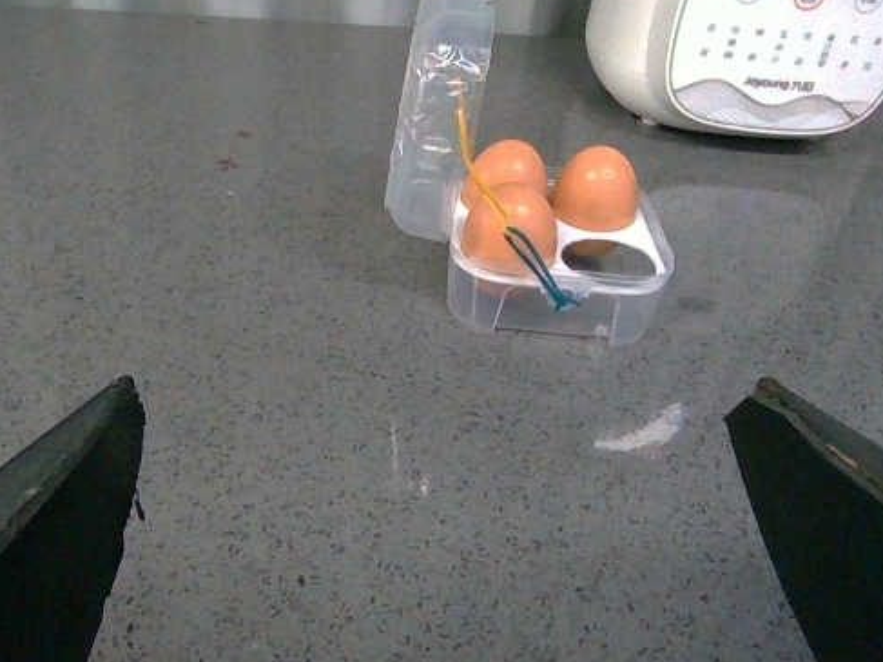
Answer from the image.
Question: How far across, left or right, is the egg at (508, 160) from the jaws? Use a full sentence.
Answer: To line the gripper up with the egg at (508, 160), it needs to move 5.7 cm to the right.

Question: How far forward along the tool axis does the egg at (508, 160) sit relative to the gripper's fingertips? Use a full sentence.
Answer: Measured along the approach axis, the fingertips are short of the egg at (508, 160) by 24.6 cm.

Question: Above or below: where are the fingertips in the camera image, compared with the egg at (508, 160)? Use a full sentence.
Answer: The fingertips appear below the egg at (508, 160) in the camera image.

